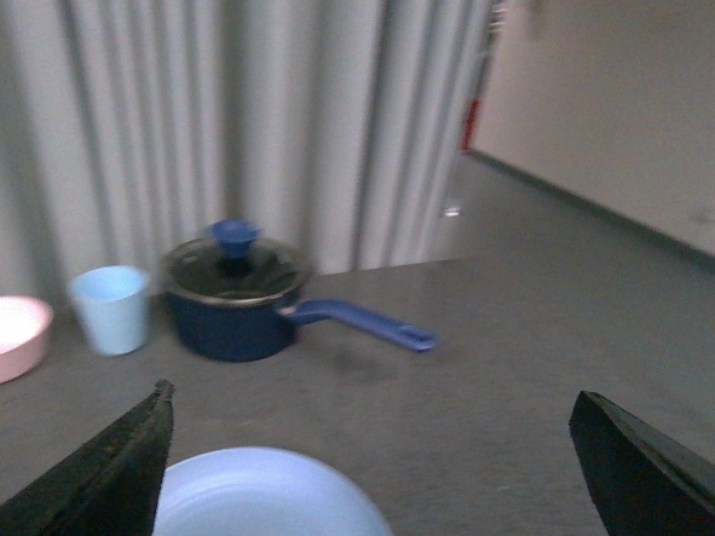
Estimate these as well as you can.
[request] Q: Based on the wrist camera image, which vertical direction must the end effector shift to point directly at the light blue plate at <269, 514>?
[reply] down
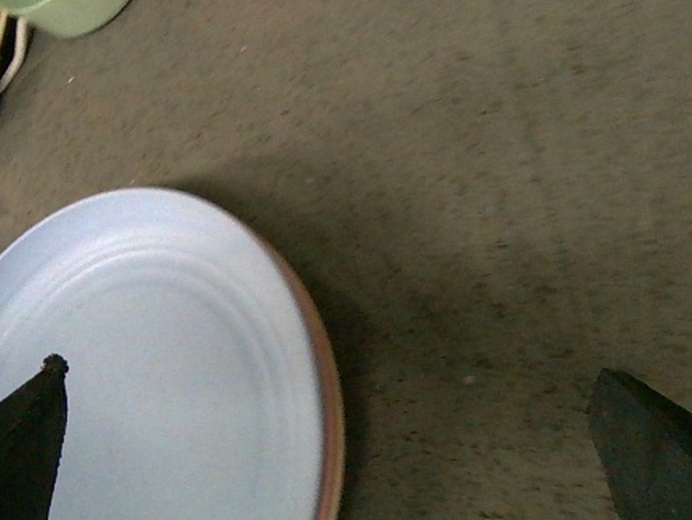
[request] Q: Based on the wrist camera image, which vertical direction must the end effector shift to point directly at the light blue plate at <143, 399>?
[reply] down
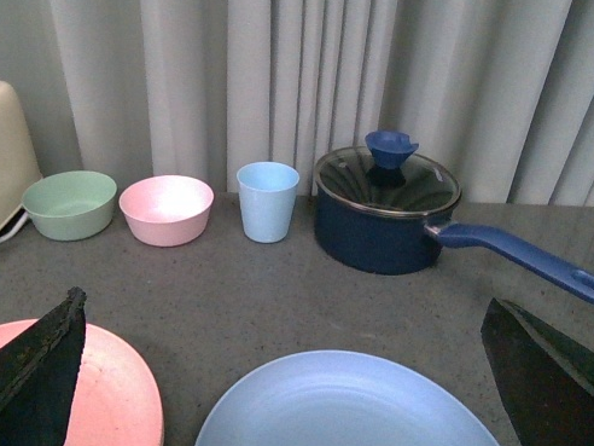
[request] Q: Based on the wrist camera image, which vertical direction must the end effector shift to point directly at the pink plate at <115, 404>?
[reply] down
